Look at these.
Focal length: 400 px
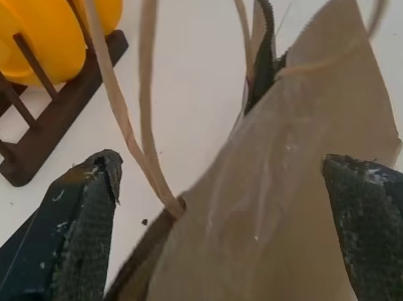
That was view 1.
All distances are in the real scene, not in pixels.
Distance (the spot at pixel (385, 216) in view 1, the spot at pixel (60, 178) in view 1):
6.6cm
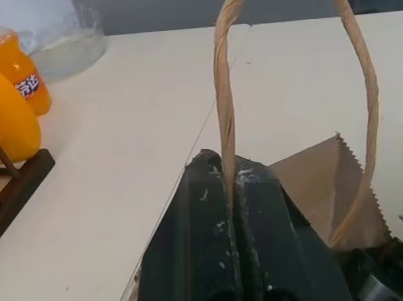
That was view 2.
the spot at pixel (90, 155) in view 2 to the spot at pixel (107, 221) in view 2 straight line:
11.1cm
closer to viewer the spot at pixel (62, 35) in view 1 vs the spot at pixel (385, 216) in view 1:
The spot at pixel (385, 216) in view 1
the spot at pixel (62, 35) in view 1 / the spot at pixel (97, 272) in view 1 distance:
28.3cm
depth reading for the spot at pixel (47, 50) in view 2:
59.9cm
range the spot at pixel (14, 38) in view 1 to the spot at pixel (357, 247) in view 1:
31.6cm
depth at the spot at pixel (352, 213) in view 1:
8.9cm
